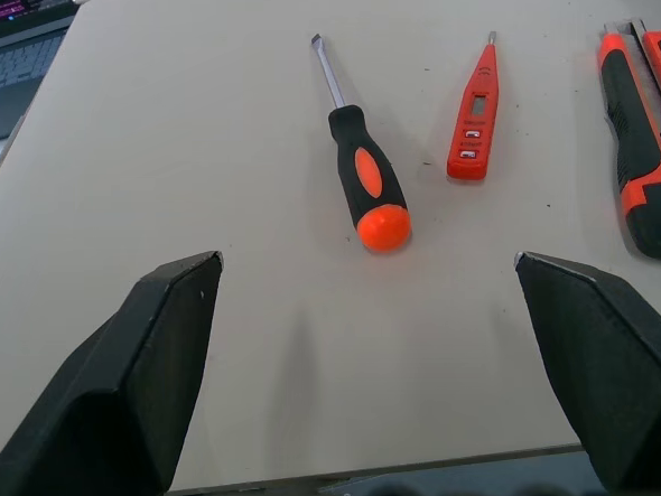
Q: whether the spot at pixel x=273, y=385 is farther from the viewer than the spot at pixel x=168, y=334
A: yes
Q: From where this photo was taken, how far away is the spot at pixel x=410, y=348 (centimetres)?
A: Seen from the camera, the spot at pixel x=410, y=348 lies at a depth of 15.6 centimetres.
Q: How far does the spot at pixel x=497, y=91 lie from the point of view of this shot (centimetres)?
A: The distance between the lens and the spot at pixel x=497, y=91 is 20.9 centimetres.
